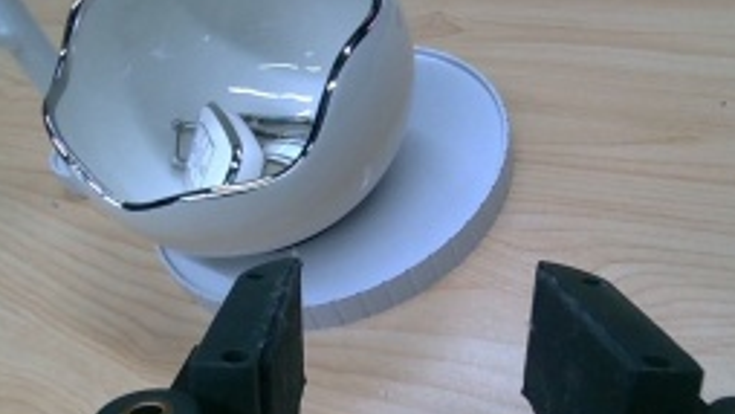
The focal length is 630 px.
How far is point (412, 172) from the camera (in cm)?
26.6
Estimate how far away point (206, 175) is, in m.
0.248
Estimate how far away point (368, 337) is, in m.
0.239
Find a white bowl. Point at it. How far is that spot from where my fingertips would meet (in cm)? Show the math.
Where the fingertips would meet: pixel (416, 325), depth ~ 11.2 cm
White bowl: pixel (230, 96), depth ~ 28.1 cm
Forward = object depth - fingertip depth = 28.1 - 11.2 = 16.9 cm
Right of the fingertips ~ -7.0 cm
Down from the fingertips ~ -9.2 cm
Total distance = sqrt(forward**2 + right**2 + down**2) = sqrt(16.9**2 + (-7.0)**2 + (-9.2)**2) = 20.5 cm
